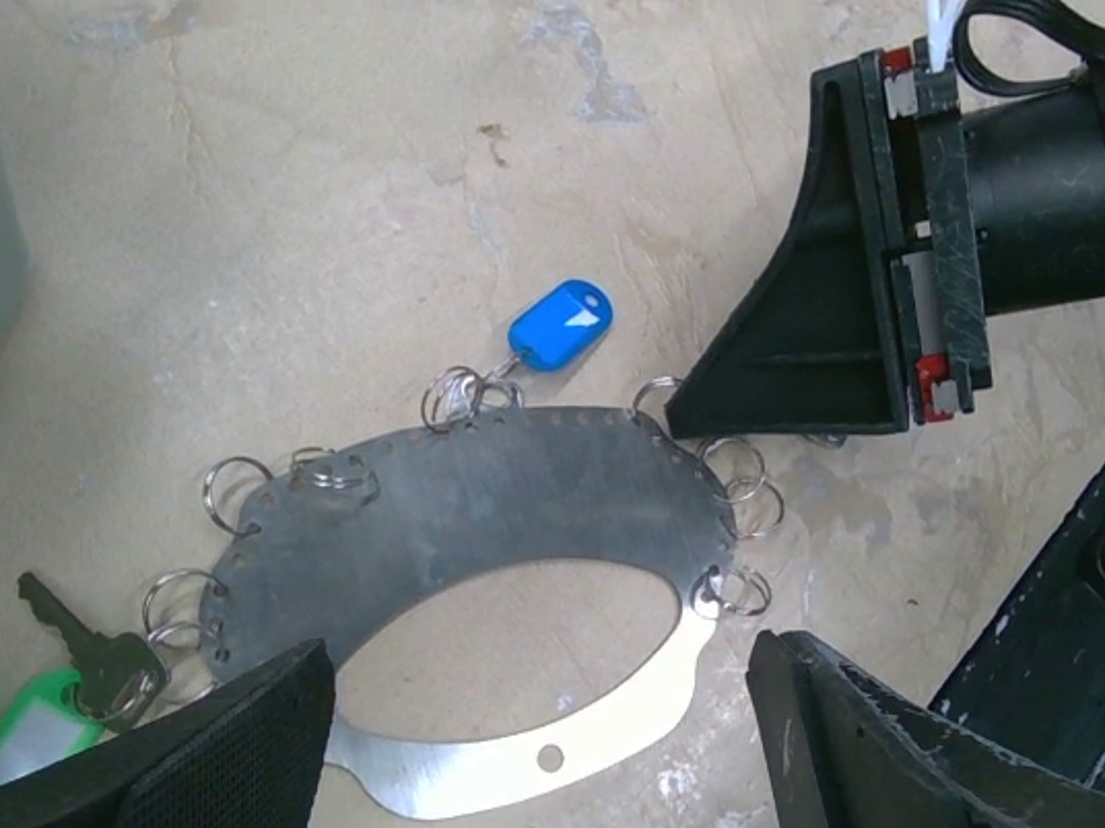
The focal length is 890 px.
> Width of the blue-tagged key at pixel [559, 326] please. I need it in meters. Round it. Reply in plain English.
To grasp the blue-tagged key at pixel [559, 326], the gripper must open about 0.02 m.
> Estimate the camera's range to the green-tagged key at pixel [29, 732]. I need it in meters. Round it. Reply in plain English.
The estimated depth of the green-tagged key at pixel [29, 732] from the camera is 0.22 m.
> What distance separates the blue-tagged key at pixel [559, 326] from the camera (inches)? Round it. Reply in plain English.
Looking through the camera, the blue-tagged key at pixel [559, 326] is about 12 in away.
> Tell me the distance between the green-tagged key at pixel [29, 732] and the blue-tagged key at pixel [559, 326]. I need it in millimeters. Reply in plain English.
The straight-line distance between the green-tagged key at pixel [29, 732] and the blue-tagged key at pixel [559, 326] is 192 mm.
